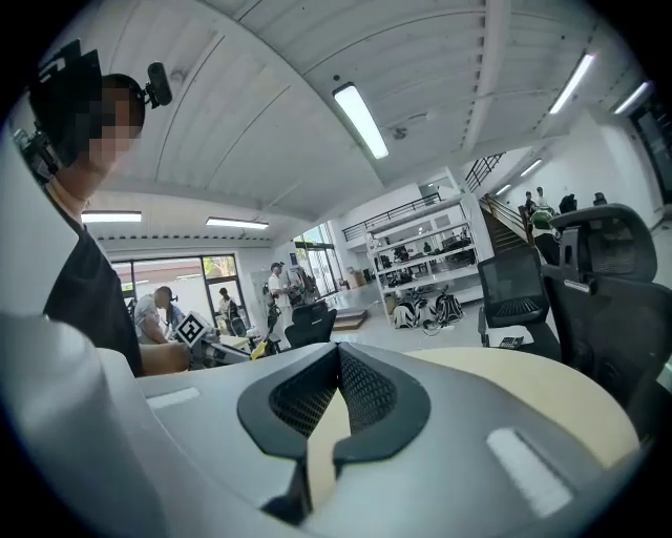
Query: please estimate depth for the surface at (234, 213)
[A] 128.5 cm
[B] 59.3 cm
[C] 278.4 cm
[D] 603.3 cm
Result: [C] 278.4 cm
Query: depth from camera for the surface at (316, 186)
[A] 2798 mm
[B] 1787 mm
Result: [A] 2798 mm
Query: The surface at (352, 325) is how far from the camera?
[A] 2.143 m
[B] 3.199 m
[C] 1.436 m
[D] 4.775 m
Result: [B] 3.199 m
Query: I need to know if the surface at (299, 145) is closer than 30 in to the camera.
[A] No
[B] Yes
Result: [A] No
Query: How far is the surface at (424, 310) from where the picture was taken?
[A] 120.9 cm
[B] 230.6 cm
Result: [B] 230.6 cm
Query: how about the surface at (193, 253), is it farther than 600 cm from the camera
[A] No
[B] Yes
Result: [A] No
